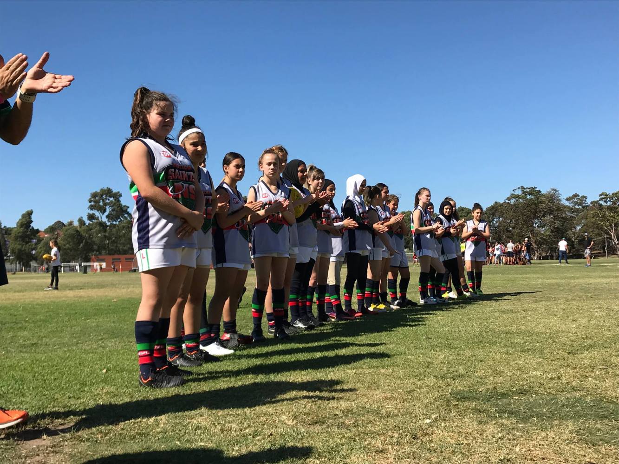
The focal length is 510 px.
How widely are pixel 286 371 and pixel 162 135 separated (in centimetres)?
219

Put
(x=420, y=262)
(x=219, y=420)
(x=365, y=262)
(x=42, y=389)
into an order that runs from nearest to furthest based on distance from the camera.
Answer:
1. (x=219, y=420)
2. (x=42, y=389)
3. (x=365, y=262)
4. (x=420, y=262)

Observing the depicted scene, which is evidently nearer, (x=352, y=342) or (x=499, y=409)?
(x=499, y=409)

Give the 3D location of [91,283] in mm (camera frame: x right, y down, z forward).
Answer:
(-10230, 2432, 23953)

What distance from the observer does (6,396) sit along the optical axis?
362cm

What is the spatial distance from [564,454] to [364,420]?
100cm

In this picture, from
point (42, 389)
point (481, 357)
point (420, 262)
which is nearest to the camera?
point (42, 389)

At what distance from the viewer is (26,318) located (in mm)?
9422

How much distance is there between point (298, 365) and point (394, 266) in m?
6.49

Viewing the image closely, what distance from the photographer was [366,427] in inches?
107

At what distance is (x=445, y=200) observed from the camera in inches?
444

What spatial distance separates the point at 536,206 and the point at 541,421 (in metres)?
78.2

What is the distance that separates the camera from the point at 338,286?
848 centimetres

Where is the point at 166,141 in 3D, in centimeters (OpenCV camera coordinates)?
(-118, -74, 419)

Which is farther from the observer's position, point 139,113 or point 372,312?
point 372,312

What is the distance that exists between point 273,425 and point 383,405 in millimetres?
719

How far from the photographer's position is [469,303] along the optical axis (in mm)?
9805

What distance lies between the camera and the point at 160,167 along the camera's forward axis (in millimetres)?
3861

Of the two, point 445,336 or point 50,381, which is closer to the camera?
point 50,381

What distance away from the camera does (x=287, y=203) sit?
18.3ft

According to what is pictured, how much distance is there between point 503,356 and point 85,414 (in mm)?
3371

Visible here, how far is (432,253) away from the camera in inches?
400

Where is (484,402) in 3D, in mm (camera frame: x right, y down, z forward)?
(1069, 1042, 3123)
